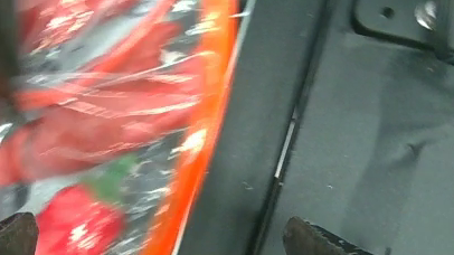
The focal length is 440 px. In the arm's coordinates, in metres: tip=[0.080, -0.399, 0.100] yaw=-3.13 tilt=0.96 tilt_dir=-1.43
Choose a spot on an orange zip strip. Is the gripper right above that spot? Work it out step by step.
Orange zip strip: pixel (182, 170)
Where the gripper would land: (193, 221)
Gap right in the image: about -0.005 m
Gap up in the image: about 0.028 m
Image right, in the arm's axes = (cos(yaw), sin(yaw)) = (cos(-3.13), sin(-3.13)) = (-1.000, -0.012)
Image up, in the arm's axes = (-sin(yaw), cos(yaw)) = (0.012, -1.000)
Move = gap right * image right + gap up * image up = -0.005 * (-1.000, -0.012) + 0.028 * (0.012, -1.000) = (0.005, -0.028) m
Goal = tip + move = (0.080, -0.399) + (0.005, -0.028) = (0.085, -0.427) m
Length of the move = sqrt(0.005^2 + (-0.028)^2) = 0.028 m
Lined up (within 0.02 m)? 0.028 >= 0.02, so no
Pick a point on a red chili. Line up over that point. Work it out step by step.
Red chili: pixel (66, 242)
Where the gripper would land: (193, 221)
Gap right in the image: about -0.067 m
Gap up in the image: about -0.012 m
Image right, in the arm's axes = (cos(yaw), sin(yaw)) = (cos(-3.13), sin(-3.13)) = (-1.000, -0.012)
Image up, in the arm's axes = (-sin(yaw), cos(yaw)) = (0.012, -1.000)
Move = gap right * image right + gap up * image up = -0.067 * (-1.000, -0.012) + (-0.012) * (0.012, -1.000) = (0.067, 0.013) m
Goal = tip + move = (0.080, -0.399) + (0.067, 0.013) = (0.147, -0.386) m
Length of the move = sqrt(0.067^2 + 0.013^2) = 0.068 m
Already lined up (within 0.02 m)? 0.068 >= 0.02, so no
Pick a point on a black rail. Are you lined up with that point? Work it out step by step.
Black rail: pixel (258, 237)
Where the gripper would land: (193, 221)
Gap right in the image: about 0.036 m
Gap up in the image: about -0.008 m
Image right, in the arm's axes = (cos(yaw), sin(yaw)) = (cos(-3.13), sin(-3.13)) = (-1.000, -0.012)
Image up, in the arm's axes = (-sin(yaw), cos(yaw)) = (0.012, -1.000)
Move = gap right * image right + gap up * image up = 0.036 * (-1.000, -0.012) + (-0.008) * (0.012, -1.000) = (-0.036, 0.008) m
Goal = tip + move = (0.080, -0.399) + (-0.036, 0.008) = (0.044, -0.391) m
Length of the move = sqrt((-0.036)^2 + 0.008^2) = 0.037 m
Lined up (within 0.02 m)? 0.037 >= 0.02, so no
